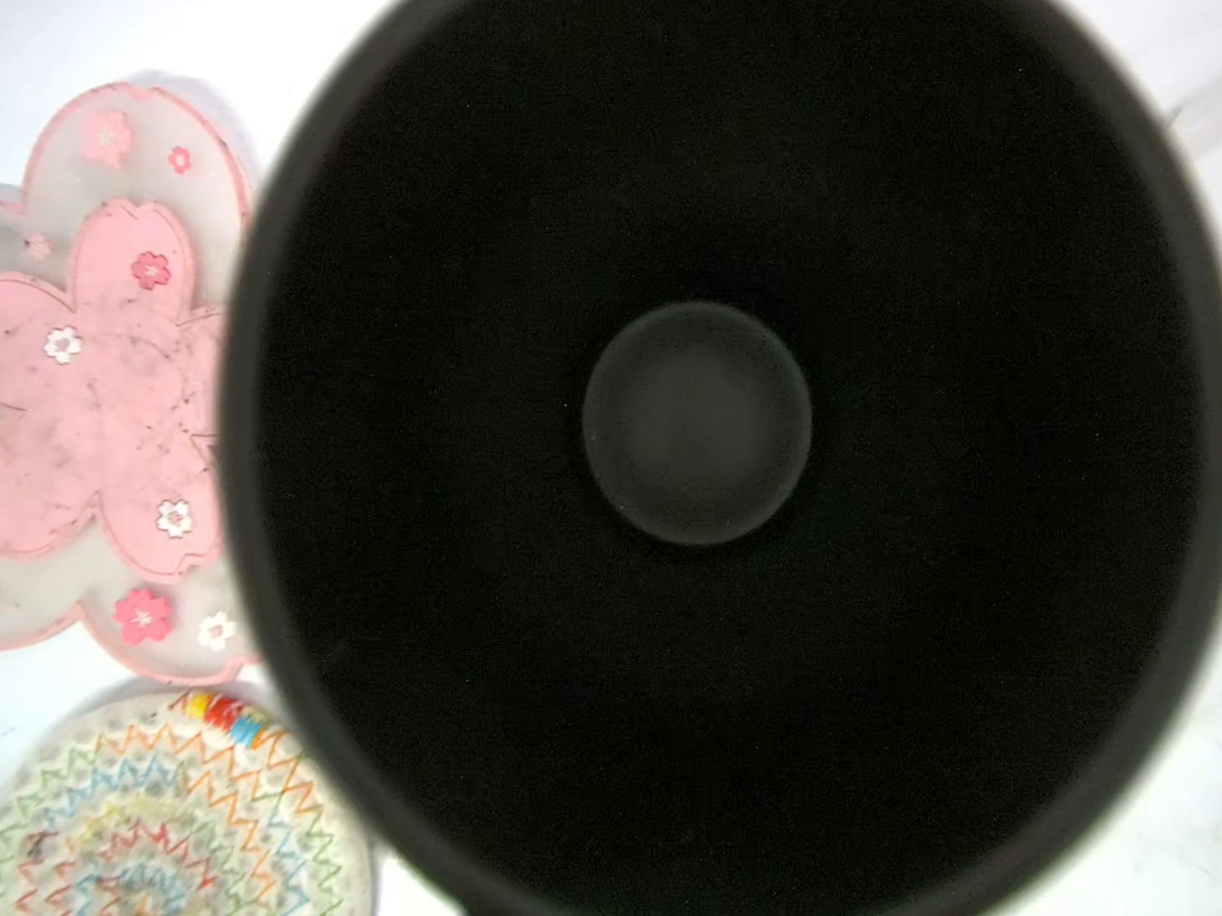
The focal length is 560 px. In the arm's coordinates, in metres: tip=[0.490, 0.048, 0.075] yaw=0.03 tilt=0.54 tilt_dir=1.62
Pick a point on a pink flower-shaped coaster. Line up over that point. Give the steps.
Pink flower-shaped coaster: pixel (55, 291)
Going straight down, the gripper lands at: (666, 615)
Error right in the picture ~ -0.172 m
Error up in the picture ~ 0.084 m
Picture right, in the arm's axes = (cos(yaw), sin(yaw)) = (cos(0.03), sin(0.03)) = (1.000, 0.030)
Picture up, in the arm's axes = (-sin(yaw), cos(yaw)) = (-0.030, 1.000)
Move = error right * picture right + error up * picture up = -0.172 * (1.000, 0.030) + 0.084 * (-0.030, 1.000) = (-0.175, 0.079) m
Target = tip + move = (0.490, 0.048) + (-0.175, 0.079) = (0.315, 0.127) m
Length of the move = sqrt((-0.175)**2 + 0.079**2) = 0.192 m
Already lined up (within 0.02 m)? 0.192 >= 0.02, so no
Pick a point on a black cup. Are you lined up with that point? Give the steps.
Black cup: pixel (565, 732)
Going straight down, the gripper lands at: (666, 615)
Error right in the picture ~ -0.011 m
Error up in the picture ~ 0.012 m (measured in the arm's xy plane; from this camera angle, the point appears below the landing spot)
Picture right, in the arm's axes = (cos(yaw), sin(yaw)) = (cos(0.03), sin(0.03)) = (1.000, 0.030)
Picture up, in the arm's axes = (-sin(yaw), cos(yaw)) = (-0.030, 1.000)
Move = error right * picture right + error up * picture up = -0.011 * (1.000, 0.030) + 0.012 * (-0.030, 1.000) = (-0.011, 0.012) m
Target = tip + move = (0.490, 0.048) + (-0.011, 0.012) = (0.479, 0.060) m
Length of the move = sqrt((-0.011)**2 + 0.012**2) = 0.016 m
Lined up (within 0.02 m)? 0.016 < 0.02, so yes
